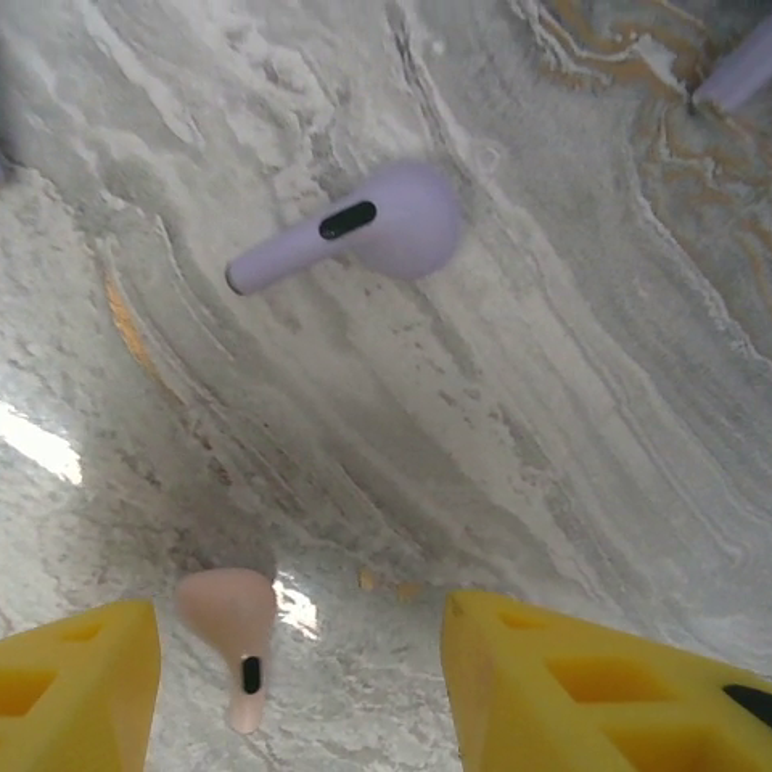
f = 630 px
Which of the pink bud located at 230,624 or the lavender bud located at 356,234 has the larger y coordinate if y increases upward in the image? -> the lavender bud
Between the pink bud located at 230,624 and the lavender bud located at 356,234, which has the larger pixel column number, counting from the image's left edge: the pink bud located at 230,624 or the lavender bud located at 356,234? -> the lavender bud
If the screen darkens row by row starting at the bottom, which of the lavender bud located at 356,234 or the pink bud located at 230,624 goes dark first? -> the pink bud
From the camera's view, to catch the lavender bud located at 356,234 before it topples sideways into the pink bud located at 230,624, put the support on its right or left side? -> left
